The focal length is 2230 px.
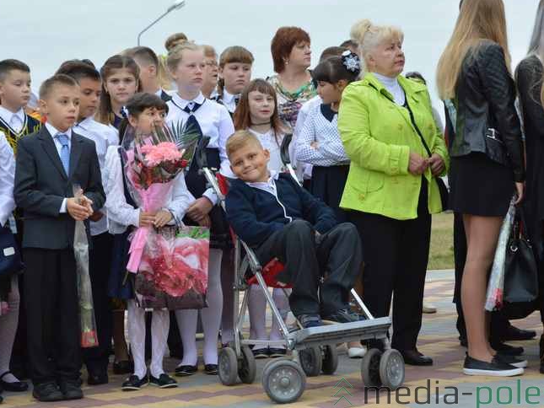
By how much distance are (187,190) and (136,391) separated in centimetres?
170

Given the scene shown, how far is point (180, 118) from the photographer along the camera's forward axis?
14.5 meters

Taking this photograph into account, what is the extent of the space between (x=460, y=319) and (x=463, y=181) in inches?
102

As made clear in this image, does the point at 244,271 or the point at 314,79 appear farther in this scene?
the point at 314,79

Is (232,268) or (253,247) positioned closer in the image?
(253,247)

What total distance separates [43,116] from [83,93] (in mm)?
1174

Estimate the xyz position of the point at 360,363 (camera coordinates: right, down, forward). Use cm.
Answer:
(57, 103, 1434)

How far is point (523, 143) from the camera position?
42.2ft

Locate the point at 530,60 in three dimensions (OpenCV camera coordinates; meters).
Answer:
(1.49, -0.83, 12.85)

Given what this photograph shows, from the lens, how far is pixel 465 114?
1289cm

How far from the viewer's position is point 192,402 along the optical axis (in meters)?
11.9

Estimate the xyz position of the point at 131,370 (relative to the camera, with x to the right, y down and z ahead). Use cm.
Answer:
(-91, 108, 1450)

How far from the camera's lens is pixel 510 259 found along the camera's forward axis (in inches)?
509

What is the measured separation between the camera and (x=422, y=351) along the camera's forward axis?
49.4ft

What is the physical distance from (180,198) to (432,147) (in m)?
1.66

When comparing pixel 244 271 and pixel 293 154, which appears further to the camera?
pixel 293 154

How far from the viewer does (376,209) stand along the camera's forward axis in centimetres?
1359

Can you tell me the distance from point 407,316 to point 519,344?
167 cm

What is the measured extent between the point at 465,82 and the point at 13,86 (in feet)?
10.5

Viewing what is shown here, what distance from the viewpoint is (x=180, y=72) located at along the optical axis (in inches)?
575

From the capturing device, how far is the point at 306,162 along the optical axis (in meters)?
15.5
